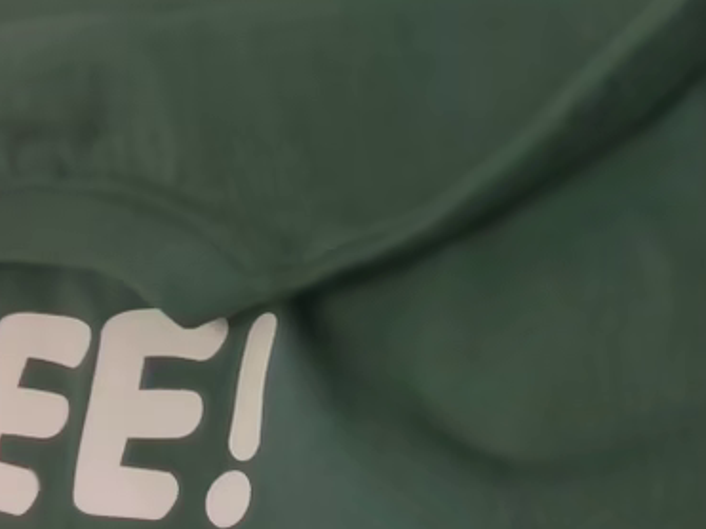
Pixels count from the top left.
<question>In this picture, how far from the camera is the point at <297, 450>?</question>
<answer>That's 26.7 centimetres.</answer>
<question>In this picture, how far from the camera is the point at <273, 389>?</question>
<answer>That's 27.8 centimetres.</answer>
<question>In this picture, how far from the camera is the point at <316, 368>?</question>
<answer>That's 27.3 centimetres.</answer>
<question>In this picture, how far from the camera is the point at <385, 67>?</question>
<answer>That's 29.5 centimetres.</answer>
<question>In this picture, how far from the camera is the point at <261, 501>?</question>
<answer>That's 26.8 centimetres.</answer>
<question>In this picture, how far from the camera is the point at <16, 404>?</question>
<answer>That's 32.0 centimetres.</answer>
